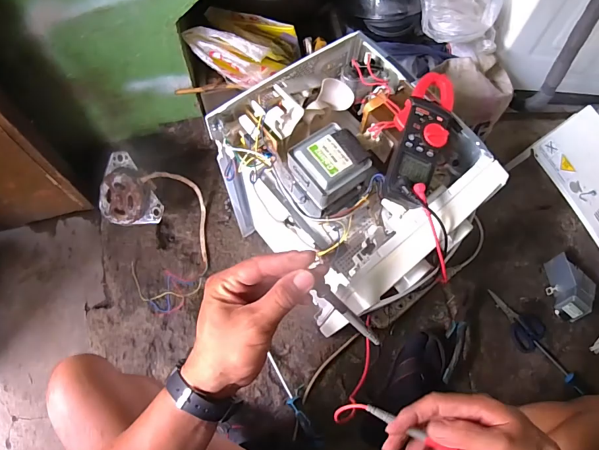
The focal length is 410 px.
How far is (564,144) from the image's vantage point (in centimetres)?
70.5

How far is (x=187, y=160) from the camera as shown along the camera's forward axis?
90.9cm

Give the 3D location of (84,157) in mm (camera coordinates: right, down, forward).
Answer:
(-578, -179, 968)

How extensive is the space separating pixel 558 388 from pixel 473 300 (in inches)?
12.81

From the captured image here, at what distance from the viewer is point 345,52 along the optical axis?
544mm

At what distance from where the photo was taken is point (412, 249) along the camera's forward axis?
0.404 m

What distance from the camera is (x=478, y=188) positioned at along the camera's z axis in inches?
17.06

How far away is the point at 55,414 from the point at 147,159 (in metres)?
0.663

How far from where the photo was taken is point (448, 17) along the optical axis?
0.664m

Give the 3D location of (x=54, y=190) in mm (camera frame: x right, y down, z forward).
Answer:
(-544, -74, 777)

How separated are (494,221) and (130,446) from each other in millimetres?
903

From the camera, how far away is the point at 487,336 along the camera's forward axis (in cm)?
81.8

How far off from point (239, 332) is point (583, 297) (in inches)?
32.41

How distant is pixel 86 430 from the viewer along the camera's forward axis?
1.175ft

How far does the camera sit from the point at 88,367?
1.328 feet

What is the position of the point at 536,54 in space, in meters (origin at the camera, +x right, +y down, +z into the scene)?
(0.543, -0.401, 0.765)
